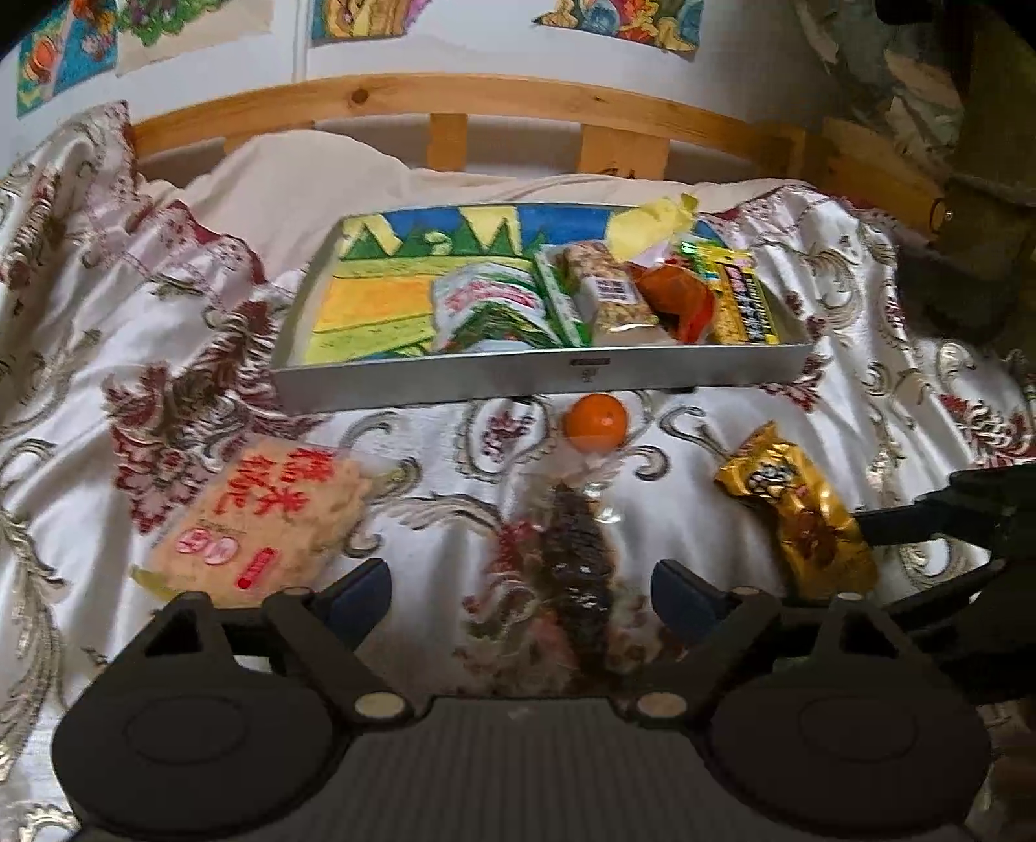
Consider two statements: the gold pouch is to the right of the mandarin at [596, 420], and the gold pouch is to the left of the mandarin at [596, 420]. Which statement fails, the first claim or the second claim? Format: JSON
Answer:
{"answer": "the second claim"}
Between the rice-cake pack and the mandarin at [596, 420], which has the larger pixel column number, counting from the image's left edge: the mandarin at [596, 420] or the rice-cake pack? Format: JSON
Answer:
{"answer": "the mandarin"}
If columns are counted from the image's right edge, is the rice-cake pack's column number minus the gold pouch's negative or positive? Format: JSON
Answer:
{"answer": "positive"}
